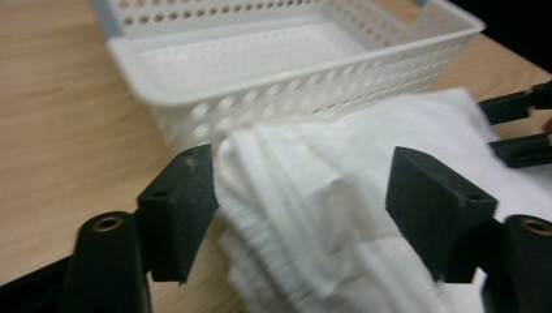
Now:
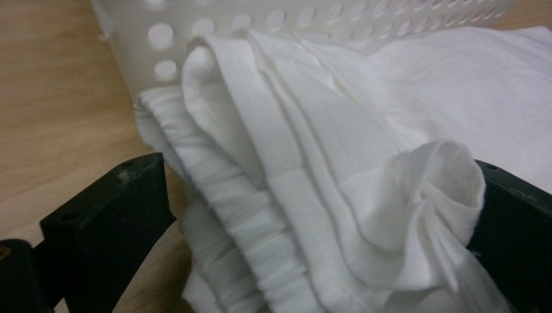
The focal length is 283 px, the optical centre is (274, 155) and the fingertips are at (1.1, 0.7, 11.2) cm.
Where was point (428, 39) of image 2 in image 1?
[372, 109]
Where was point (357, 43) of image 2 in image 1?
[325, 115]
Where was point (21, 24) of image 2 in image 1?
[94, 111]
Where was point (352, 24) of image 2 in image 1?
[320, 102]
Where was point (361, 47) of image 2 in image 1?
[327, 117]
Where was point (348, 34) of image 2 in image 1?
[319, 106]
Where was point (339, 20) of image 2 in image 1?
[311, 101]
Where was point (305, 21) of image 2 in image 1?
[288, 106]
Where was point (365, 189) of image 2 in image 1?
[322, 211]
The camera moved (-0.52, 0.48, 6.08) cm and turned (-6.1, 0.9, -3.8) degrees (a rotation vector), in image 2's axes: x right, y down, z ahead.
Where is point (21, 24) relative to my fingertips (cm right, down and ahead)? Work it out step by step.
Match in image 1: (94, 111)
Lens distortion: small
Without the rotation = (94, 111) rotated by (6.1, -0.9, 3.8) degrees = (88, 66)
Parallax in x = 88 − 21 = 67 px
Pixels from centre = 88 − 274 = -186 px
Depth = (focal length × move right − pixels from centre × move ahead) ÷ parallax = (283 × (-0.52) − (-186) × 6.08) ÷ 67 = (-147.16 − (-1130.88)) ÷ 67 = 983.72 ÷ 67 = 14.7 cm
Right of the camera ≈ -13.3 cm
Down from the camera ≈ -6.9 cm
From the fingertips = (right, down, depth) − fingertips = (-13.3, -6.9, 14.7) − (1.1, 0.7, 11.2) = (-14.4, -7.6, 3.5) cm
Is that point where the fingertips would close? no
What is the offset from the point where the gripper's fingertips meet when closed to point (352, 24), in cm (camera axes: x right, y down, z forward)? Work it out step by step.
Match in image 1: (320, 102)
Lens distortion: small
Without the rotation = (320, 102) rotated by (6.1, -0.9, 3.8) degrees = (321, 73)
Parallax in y = 73 − 24 = 49 px
Pixels from centre = 73 − 155 = -82 px
Depth = (focal length × move down − pixels from centre × move ahead) ÷ parallax = (283 × 0.48 − (-82) × 6.08) ÷ 49 = (135.84 − (-498.56)) ÷ 49 = 634.4 ÷ 49 = 12.9 cm
Right of the camera = (x − centre x) × depth ÷ focal length = (352 − 274) × 12.9 ÷ 283 = 3.6 cm
Down from the camera = (y − centre y) × depth ÷ focal length = (24 − 155) × 12.9 ÷ 283 = -6.0 cm
From the fingertips = (right, down, depth) − fingertips = (3.6, -6.0, 12.9) − (1.1, 0.7, 11.2) = (2.5, -6.7, 1.7) cm
Is that point where the fingertips would close? no
